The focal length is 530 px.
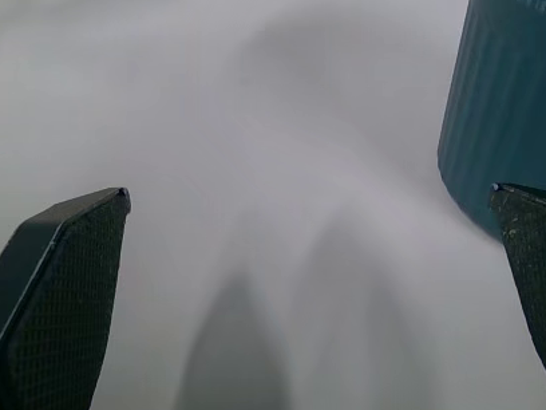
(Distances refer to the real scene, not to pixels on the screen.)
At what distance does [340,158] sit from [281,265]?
46mm

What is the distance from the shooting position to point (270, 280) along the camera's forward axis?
13.4 cm

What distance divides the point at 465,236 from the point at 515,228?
51mm

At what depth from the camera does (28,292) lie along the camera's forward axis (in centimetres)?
6.3

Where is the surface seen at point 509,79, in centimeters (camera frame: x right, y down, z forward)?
(5.0, -2.7, 11.2)

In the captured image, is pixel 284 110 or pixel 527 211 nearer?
pixel 527 211

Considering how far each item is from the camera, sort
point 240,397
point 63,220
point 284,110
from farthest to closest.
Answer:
point 284,110
point 240,397
point 63,220

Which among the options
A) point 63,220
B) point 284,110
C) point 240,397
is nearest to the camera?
point 63,220

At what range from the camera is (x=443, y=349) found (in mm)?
120

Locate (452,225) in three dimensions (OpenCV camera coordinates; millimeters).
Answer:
(49, 6, 146)

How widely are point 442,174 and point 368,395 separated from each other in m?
0.073

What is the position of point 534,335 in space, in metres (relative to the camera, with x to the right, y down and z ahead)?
(0.042, 0.021, 0.086)

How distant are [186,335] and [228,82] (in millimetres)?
106

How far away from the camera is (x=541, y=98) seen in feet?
0.349

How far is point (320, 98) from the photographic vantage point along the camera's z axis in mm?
189

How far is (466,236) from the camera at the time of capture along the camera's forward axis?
0.143 m

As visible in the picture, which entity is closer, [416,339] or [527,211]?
[527,211]

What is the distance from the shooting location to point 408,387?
0.375 feet

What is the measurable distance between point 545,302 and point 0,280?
0.257 feet

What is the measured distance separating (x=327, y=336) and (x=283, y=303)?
1.3 cm

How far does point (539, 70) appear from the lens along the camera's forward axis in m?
0.103

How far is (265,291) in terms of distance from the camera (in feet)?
0.433

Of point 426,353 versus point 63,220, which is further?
point 426,353
